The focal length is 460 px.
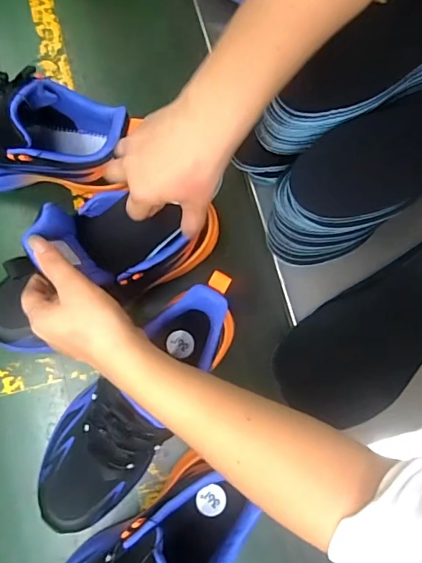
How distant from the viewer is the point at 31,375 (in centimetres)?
47.2

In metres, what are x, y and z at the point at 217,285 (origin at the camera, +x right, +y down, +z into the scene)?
(0.005, 0.002, 0.382)

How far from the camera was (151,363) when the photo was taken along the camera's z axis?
0.305 m

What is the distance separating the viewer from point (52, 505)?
1.299 feet

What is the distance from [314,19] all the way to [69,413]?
1.233 ft

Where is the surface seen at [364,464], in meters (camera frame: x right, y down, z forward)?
(0.090, 0.105, 0.267)

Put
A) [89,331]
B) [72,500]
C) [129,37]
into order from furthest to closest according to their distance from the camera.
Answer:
[129,37]
[72,500]
[89,331]

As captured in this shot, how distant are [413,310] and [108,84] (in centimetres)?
42.1

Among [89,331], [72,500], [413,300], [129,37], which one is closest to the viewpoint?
[89,331]

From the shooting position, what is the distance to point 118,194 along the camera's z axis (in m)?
0.403

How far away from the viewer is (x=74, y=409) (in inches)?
17.06

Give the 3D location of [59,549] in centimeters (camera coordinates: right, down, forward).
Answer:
(-14.5, 25.5, 44.4)

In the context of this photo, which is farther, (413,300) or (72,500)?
(413,300)

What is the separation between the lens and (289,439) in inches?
10.70

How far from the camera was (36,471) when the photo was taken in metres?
0.459

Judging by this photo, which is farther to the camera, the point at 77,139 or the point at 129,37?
the point at 129,37

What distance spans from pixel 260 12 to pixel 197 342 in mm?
290

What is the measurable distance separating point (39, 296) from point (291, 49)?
9.86 inches

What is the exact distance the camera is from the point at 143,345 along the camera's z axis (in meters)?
0.315

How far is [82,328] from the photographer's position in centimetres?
31.8

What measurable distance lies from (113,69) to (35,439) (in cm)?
42.2

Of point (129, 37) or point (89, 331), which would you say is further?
point (129, 37)

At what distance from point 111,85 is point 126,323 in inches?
13.28
